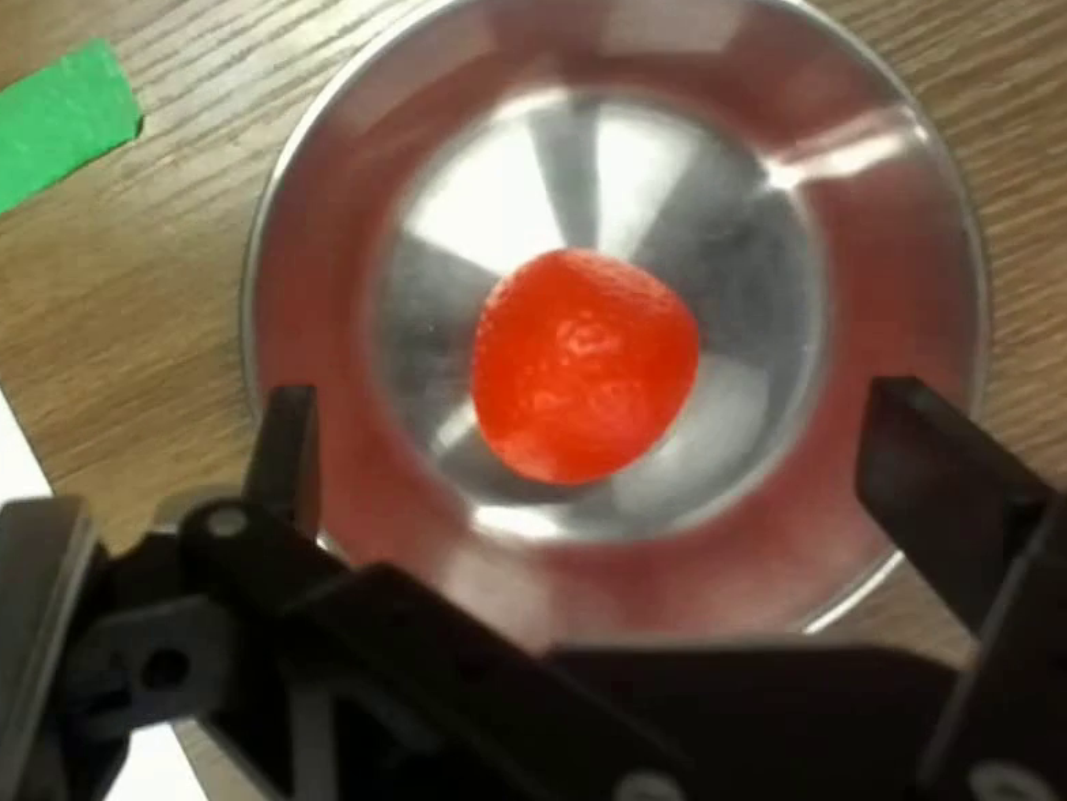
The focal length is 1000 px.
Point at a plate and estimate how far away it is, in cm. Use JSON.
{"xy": [742, 217], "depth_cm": 20.6}
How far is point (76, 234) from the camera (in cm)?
22.7
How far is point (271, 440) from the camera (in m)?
0.136
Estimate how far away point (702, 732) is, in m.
0.084
